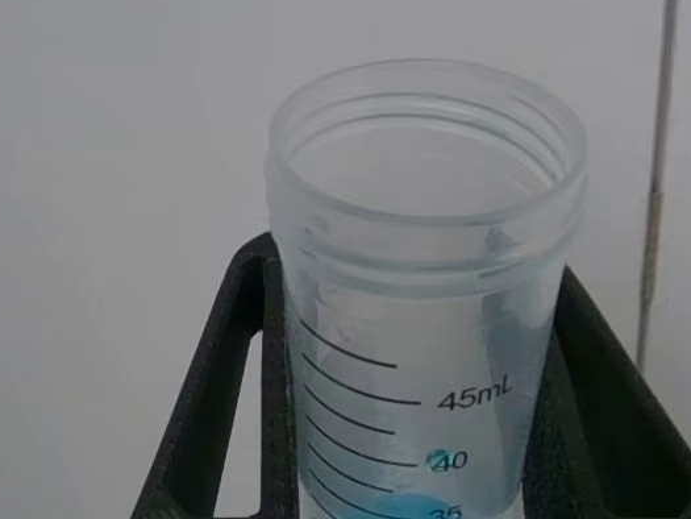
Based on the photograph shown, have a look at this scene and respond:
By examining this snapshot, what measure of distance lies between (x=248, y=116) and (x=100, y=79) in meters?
0.051

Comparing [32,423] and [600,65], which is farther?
[32,423]

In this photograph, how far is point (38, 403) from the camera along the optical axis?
0.364m

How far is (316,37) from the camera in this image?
282 mm

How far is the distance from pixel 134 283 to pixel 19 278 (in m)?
0.045

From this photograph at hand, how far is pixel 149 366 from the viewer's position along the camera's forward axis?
13.93 inches

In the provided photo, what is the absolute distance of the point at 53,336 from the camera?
13.59 inches

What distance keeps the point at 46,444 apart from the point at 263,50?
0.208 meters

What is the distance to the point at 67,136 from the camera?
298 mm

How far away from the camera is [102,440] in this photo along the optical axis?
37.5 cm

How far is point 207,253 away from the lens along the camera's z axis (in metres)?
0.326

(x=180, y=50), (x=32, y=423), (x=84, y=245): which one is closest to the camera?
(x=180, y=50)

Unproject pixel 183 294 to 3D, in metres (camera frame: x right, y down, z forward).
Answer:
(-0.064, 0.014, 0.335)

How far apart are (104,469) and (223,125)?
18.0cm

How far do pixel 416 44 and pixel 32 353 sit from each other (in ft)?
0.657

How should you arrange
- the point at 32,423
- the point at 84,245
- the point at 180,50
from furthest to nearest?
the point at 32,423 → the point at 84,245 → the point at 180,50

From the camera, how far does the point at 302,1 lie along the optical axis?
275 mm

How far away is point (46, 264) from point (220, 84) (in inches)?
4.02

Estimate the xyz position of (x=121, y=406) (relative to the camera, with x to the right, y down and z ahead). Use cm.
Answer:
(-9.7, 6.4, 36.4)

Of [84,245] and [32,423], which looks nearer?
[84,245]

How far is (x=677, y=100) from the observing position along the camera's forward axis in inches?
11.64

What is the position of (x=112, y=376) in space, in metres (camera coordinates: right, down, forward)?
(-0.099, 0.049, 0.356)

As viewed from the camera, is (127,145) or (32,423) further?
(32,423)
